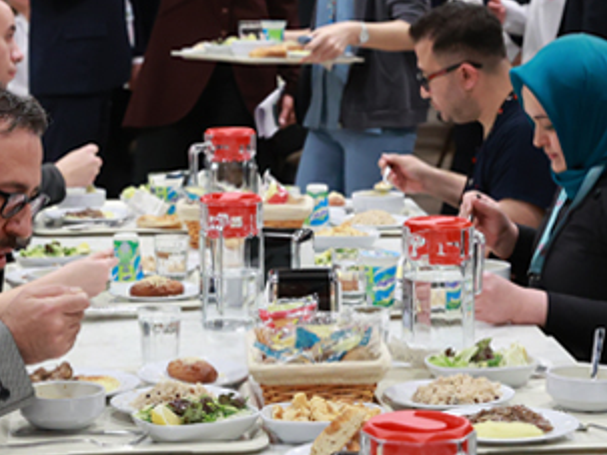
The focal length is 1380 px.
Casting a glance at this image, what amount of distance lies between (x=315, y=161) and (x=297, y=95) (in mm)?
335

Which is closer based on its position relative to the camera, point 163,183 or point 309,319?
point 309,319

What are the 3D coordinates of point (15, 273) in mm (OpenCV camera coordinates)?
(-714, 114, 3513)

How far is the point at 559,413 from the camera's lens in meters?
2.20

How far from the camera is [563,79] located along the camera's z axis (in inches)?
125

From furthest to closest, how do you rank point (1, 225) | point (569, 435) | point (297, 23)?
1. point (297, 23)
2. point (1, 225)
3. point (569, 435)

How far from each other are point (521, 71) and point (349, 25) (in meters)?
1.53

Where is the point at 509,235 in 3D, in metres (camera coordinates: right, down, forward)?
(0.55, 0.02, 3.63)

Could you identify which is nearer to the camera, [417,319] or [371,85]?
[417,319]

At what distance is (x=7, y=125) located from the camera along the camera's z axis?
2.65 metres

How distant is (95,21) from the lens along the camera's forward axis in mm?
5852

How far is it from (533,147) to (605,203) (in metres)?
0.70

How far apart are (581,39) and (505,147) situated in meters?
0.61

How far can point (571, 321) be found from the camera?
2.91 m

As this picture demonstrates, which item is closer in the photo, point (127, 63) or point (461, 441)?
point (461, 441)

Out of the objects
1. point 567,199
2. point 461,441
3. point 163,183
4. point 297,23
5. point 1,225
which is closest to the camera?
point 461,441

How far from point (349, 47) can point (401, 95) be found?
0.27 meters

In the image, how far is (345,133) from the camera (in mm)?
5244

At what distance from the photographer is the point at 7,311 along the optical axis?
2.29 m

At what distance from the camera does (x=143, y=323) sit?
8.59 ft

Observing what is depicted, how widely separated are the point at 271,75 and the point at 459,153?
1.06 meters

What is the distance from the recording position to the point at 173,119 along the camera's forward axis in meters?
5.71

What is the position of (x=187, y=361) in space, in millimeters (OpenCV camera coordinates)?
(-204, 237, 2479)
